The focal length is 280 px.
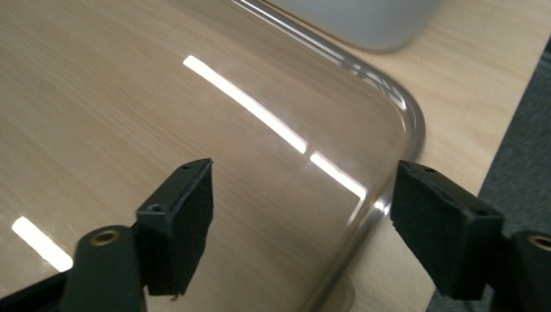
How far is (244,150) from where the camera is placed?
147mm

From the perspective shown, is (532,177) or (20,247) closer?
(20,247)

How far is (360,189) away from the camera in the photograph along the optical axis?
0.456 feet

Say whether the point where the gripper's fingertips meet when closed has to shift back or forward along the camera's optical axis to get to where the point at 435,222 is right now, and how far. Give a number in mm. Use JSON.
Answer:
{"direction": "back", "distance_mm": 37}

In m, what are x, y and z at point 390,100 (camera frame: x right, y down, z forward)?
(0.064, -0.031, 0.158)

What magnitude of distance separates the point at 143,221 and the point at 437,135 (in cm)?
14.7

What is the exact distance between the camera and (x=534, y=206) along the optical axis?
2.359 ft

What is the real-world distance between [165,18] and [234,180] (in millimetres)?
119

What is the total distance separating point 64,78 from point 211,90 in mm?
87

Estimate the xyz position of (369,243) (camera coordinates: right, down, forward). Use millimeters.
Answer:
(43, 40, 129)

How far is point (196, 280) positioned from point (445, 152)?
0.449ft

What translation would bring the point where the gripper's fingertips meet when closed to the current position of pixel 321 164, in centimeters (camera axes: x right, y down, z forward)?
(1.5, -0.2, 3.1)

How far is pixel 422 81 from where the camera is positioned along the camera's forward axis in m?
0.163

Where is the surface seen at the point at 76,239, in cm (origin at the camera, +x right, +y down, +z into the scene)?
(-9.2, 3.9, 12.9)

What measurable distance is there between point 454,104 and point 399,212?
0.100m

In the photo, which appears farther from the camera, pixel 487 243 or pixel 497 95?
pixel 497 95

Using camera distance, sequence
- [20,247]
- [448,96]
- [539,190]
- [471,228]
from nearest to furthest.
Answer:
1. [471,228]
2. [20,247]
3. [448,96]
4. [539,190]

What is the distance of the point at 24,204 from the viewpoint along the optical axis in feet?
0.445

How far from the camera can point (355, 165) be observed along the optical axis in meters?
0.143

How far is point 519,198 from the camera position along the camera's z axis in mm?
727

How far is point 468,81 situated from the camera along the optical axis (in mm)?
163

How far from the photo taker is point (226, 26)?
178 mm

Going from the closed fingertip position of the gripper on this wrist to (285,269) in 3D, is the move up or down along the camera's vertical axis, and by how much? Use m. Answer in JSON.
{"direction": "down", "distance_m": 0.044}

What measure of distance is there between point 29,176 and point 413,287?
190 millimetres

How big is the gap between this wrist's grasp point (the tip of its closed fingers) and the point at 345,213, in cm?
3.9

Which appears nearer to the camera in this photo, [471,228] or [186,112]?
[471,228]

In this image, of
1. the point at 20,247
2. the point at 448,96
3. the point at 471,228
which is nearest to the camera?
the point at 471,228
